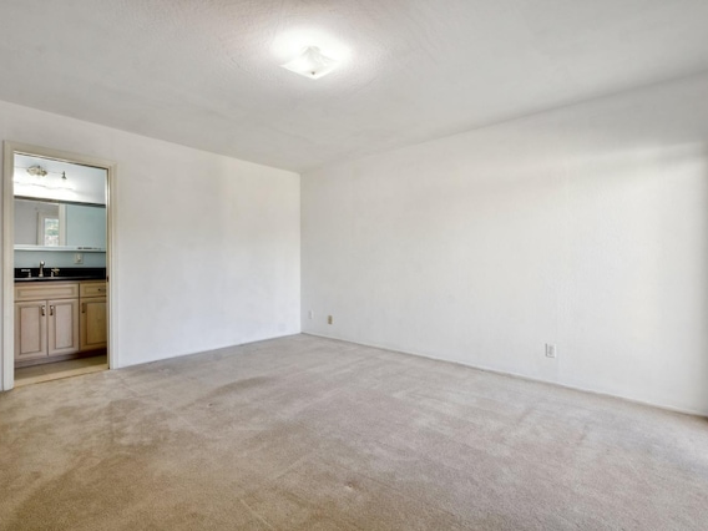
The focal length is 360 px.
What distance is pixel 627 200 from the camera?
2.90m

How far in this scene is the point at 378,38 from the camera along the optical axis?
222 centimetres

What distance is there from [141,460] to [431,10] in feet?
9.76

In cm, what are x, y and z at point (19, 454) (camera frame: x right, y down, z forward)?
(-192, 109, 209)

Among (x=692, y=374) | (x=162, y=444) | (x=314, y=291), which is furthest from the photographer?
(x=314, y=291)

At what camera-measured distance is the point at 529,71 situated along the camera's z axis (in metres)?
2.63

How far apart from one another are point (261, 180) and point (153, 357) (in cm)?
266

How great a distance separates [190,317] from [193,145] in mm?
2064

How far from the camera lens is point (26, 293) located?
3914mm

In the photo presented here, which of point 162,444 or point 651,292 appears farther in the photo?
point 651,292

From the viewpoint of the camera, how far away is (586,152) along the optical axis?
10.2 feet

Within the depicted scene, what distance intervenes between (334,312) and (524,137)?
128 inches

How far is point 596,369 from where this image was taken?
3063 millimetres

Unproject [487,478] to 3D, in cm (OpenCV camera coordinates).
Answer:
(69, 109, 184)

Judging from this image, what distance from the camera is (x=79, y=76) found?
2.68m

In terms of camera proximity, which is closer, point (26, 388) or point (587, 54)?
point (587, 54)

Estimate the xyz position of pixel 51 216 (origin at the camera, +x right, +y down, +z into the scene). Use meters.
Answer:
(-3.93, -0.64, 4.71)

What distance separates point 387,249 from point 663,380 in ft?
9.58

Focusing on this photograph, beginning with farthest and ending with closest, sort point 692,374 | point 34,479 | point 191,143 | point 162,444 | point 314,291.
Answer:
point 314,291
point 191,143
point 692,374
point 162,444
point 34,479

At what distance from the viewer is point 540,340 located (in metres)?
3.37

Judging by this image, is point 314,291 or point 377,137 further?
point 314,291

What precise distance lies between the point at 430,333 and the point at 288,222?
2743 mm

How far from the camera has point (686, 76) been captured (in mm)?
2681
